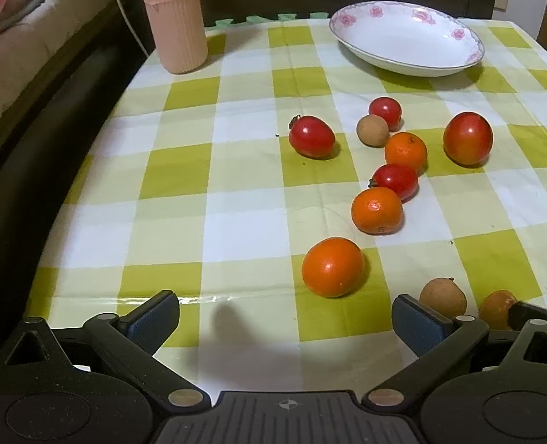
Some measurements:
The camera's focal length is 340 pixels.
Find the distance between the spot at pixel (263, 151) and the camera. (in mm) No need to be exact. -> Roughly 269 mm.
Need the closer of the spot at pixel (425, 395) and the spot at pixel (517, 132) to the camera. -> The spot at pixel (425, 395).
depth from camera for the spot at pixel (278, 295)
(in mm) No need to be exact. -> Roughly 196 mm.
Is the spot at pixel (444, 309) more distant from the camera than 250 mm? Reply YES or NO. -> NO.
Tell me the distance between the spot at pixel (425, 395) and the spot at pixel (517, 132). (in mm) No need to be exact. -> Roughly 314 mm.
What's the distance between the spot at pixel (212, 337) and the spot at pixel (429, 321)? (in mm) No need to be exact. -> Roughly 122 mm.
Compute the depth of the spot at pixel (212, 337) in camera coordinates. (in mm) No need to be exact. -> Roughly 183 mm.
Checking: how far is the spot at pixel (429, 321) from my camera right now? (in mm) No need to be exact. -> Roughly 103 mm.
